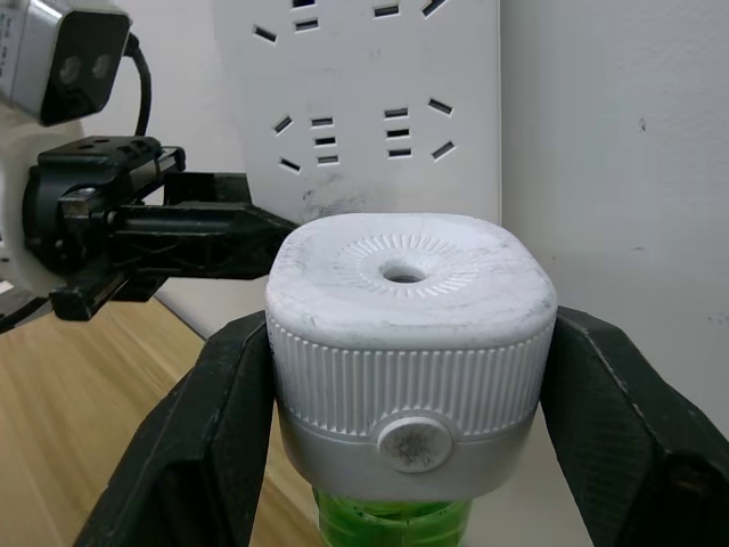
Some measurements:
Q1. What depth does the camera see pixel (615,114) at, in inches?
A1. 5.3 inches.

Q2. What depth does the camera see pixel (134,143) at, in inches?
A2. 6.5 inches.

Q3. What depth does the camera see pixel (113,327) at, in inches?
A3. 19.2 inches.

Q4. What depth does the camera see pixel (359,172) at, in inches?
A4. 5.3 inches.

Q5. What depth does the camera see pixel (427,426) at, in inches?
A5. 2.9 inches.

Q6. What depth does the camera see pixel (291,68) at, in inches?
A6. 4.9 inches.

